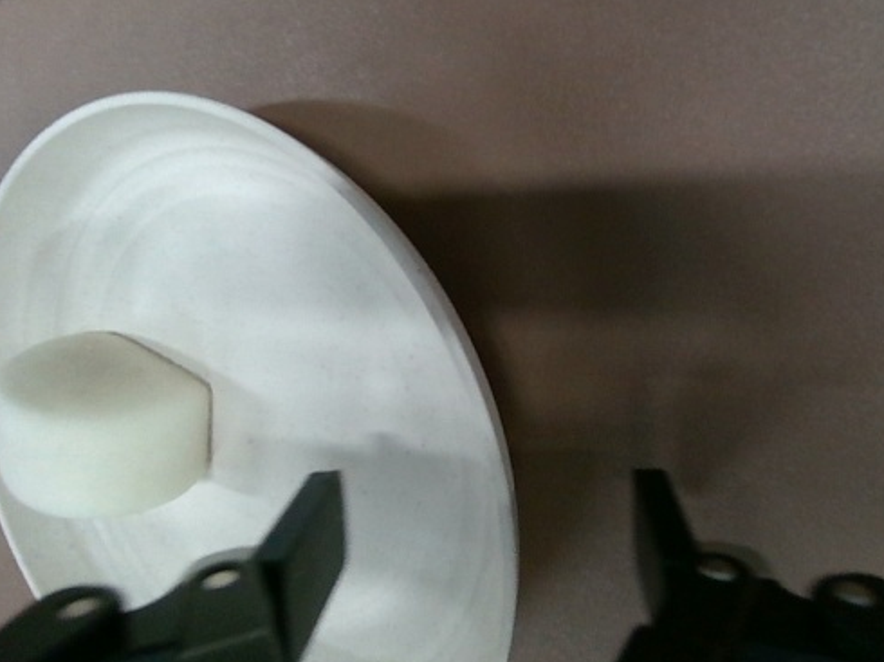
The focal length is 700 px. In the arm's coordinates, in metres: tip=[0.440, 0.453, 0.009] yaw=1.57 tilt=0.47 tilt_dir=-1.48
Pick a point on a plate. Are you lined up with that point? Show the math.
Plate: at (170, 222)
Spot straight below the gripper: (490, 495)
Offset right in the image: about -0.102 m
Offset up in the image: about 0.062 m
Image right, in the arm's axes = (cos(yaw), sin(yaw)) = (cos(1.57), sin(1.57)) = (0.001, 1.000)
Image up, in the arm's axes = (-sin(yaw), cos(yaw)) = (-1.000, 0.001)
Move = offset right * image right + offset up * image up = -0.102 * (0.001, 1.000) + 0.062 * (-1.000, 0.001) = (-0.062, -0.102) m
New position = tip + move = (0.440, 0.453) + (-0.062, -0.102) = (0.378, 0.351) m
Length of the move = sqrt((-0.062)^2 + (-0.102)^2) = 0.119 m
Lined up (within 0.02 m)? 0.119 >= 0.02, so no
